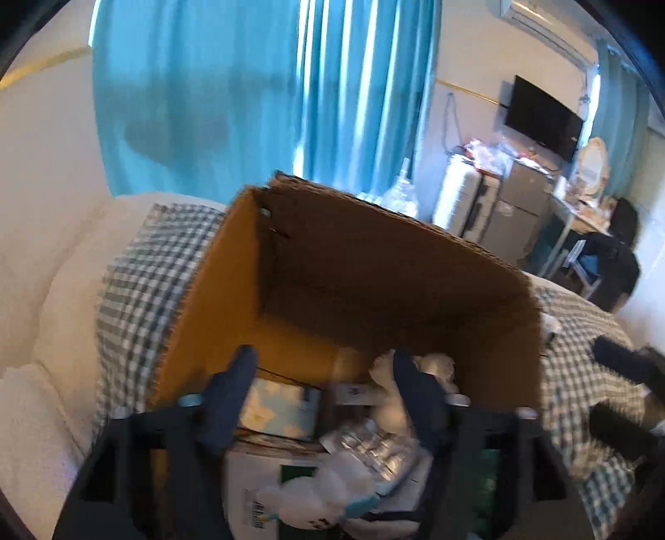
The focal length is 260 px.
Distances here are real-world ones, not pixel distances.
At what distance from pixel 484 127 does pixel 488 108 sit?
15.6 centimetres

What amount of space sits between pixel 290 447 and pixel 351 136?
73.90 inches

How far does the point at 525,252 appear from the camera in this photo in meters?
1.35

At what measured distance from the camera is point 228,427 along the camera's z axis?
6.5cm

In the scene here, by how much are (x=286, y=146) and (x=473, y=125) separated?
1.30 metres

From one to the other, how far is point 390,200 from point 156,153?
1.22 metres

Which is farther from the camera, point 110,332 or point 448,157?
point 448,157

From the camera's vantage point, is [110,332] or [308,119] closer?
[110,332]

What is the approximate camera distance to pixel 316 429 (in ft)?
0.65

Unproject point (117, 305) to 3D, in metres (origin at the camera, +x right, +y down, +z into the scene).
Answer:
(-0.243, 0.025, 0.227)

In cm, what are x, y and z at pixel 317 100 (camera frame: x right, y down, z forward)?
(-4.7, -127.5, 143.4)

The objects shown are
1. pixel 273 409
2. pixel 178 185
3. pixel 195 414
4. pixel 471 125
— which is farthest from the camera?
pixel 471 125

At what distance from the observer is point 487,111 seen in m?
1.17

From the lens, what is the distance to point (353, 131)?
5.169 feet

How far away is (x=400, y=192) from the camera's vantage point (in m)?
1.39

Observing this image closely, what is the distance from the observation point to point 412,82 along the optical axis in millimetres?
1227

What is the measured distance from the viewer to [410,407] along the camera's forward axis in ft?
0.25

